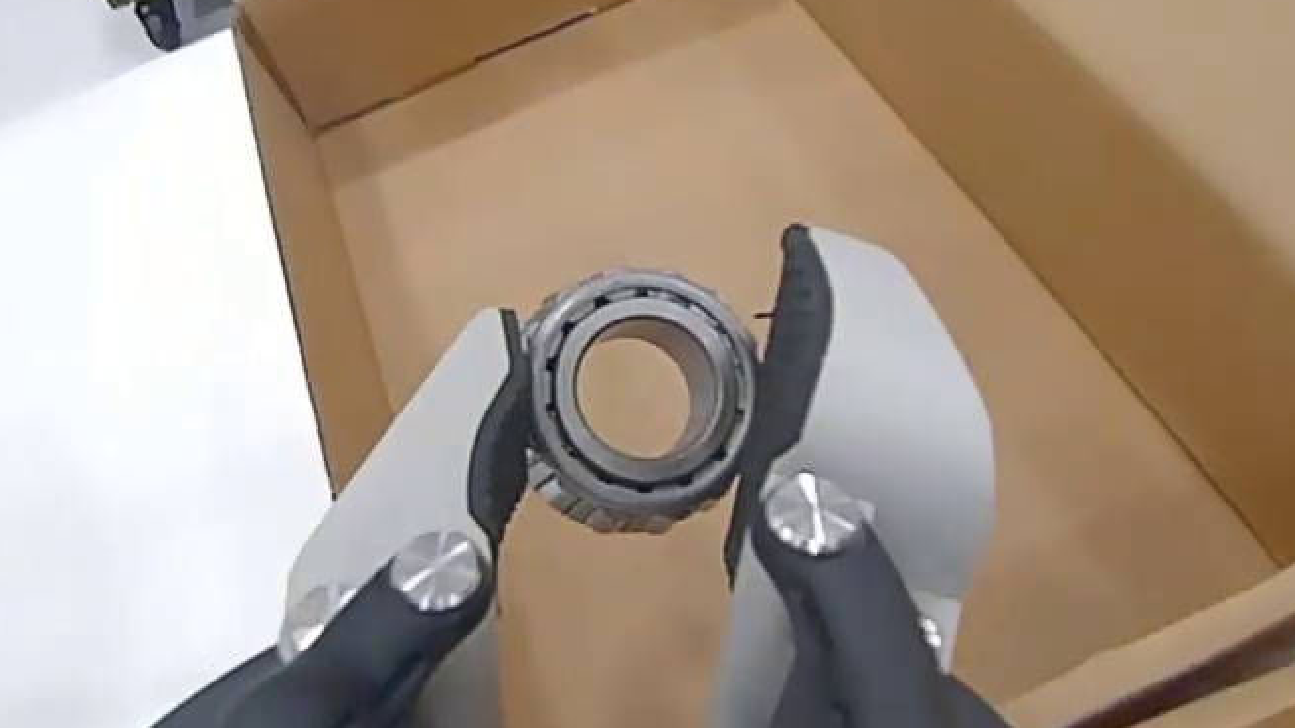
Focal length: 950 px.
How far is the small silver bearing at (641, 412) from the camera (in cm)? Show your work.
Real size ≈ 3.4 cm
Edge pixels: (641, 272), (641, 531)
Apparent size = 531 - 272 = 259 px
Distance = focal length × real size / apparent size = 950 × 3.4 / 259 = 12.5 cm
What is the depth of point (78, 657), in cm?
28.5
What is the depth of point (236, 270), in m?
0.362
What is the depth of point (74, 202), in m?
0.407
